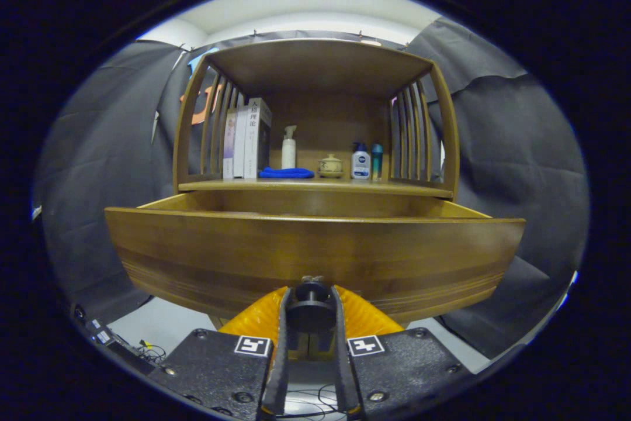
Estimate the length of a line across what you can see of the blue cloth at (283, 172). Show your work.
Physical span ≈ 14.4 cm
Edge pixels: (259, 172), (313, 172)
Apparent span = 313 - 259 = 54 px
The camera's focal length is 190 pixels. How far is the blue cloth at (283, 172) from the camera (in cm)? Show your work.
Distance = focal length * physical span / apparent span = 190 * 14.4 / 54 = 50.7 cm
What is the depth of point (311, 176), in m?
0.527
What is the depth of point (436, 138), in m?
0.821
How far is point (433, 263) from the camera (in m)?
0.151
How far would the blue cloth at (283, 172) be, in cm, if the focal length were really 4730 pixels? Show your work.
Distance = focal length * physical span / apparent span = 4730 * 14.4 / 54 = 1261.3 cm
